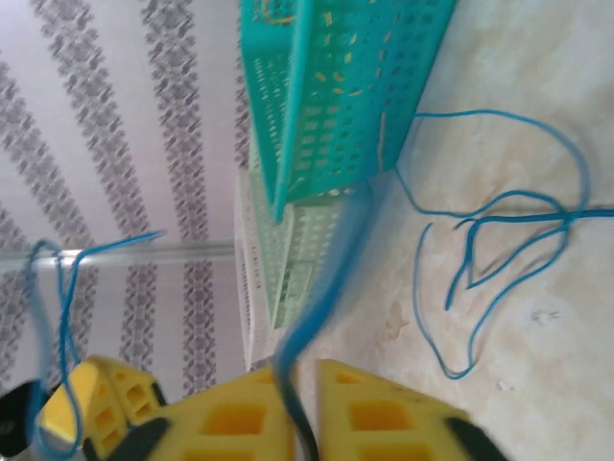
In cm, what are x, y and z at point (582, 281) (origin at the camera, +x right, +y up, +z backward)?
(11.6, -2.0, -15.7)

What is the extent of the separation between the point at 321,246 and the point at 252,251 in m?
0.24

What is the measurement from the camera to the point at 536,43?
17.3 cm

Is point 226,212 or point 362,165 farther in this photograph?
point 226,212

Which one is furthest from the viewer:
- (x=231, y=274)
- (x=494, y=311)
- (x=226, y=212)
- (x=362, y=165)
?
(x=231, y=274)

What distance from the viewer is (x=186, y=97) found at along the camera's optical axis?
63.7 cm

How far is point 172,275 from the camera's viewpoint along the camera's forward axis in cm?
94.4

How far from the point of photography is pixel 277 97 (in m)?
0.42

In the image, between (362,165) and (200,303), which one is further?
(200,303)

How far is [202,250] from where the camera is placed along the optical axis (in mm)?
977

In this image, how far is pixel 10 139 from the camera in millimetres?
646

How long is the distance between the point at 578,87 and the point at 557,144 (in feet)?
0.08

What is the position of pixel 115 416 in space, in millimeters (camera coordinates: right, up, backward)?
(-102, -97, -200)

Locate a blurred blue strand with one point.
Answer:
(326,288)

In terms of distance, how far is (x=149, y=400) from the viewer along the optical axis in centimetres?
21.7

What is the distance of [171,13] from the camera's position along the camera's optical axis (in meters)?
0.53

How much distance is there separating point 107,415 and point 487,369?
8.34 inches

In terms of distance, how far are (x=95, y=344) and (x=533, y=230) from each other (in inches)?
35.15
